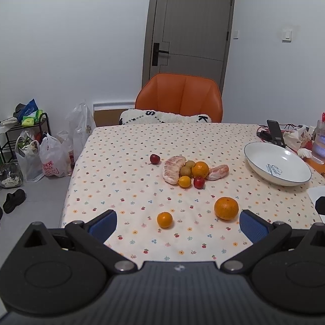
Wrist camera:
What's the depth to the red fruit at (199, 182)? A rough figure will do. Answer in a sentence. Measured from the camera, the red fruit at (199, 182) is 38 cm away.
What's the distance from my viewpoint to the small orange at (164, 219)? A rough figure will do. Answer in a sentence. The scene depth at the small orange at (164, 219) is 28 cm.
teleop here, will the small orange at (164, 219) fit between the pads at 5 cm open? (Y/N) Y
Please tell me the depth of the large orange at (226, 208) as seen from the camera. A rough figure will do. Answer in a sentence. In this image, the depth of the large orange at (226, 208) is roughly 30 cm.
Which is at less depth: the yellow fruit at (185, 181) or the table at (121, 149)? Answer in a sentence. Comparing how far the yellow fruit at (185, 181) and the table at (121, 149) are from the camera, the nearer is the yellow fruit.
